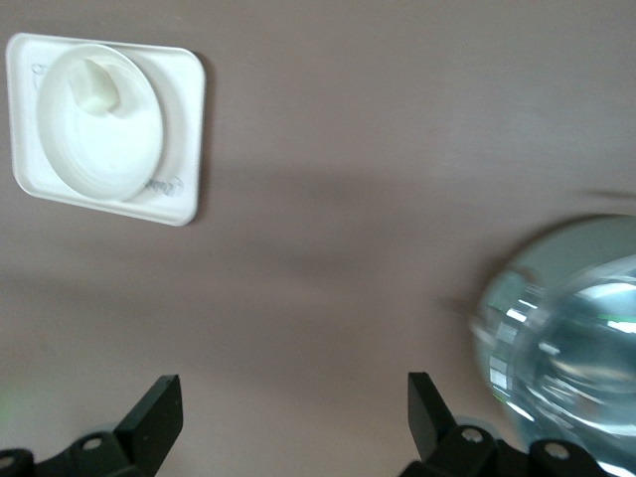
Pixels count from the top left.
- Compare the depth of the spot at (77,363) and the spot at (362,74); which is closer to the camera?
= spot at (362,74)
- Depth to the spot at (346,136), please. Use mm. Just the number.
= 443
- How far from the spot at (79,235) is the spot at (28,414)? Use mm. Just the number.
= 391
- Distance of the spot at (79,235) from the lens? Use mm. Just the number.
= 575
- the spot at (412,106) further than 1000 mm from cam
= No
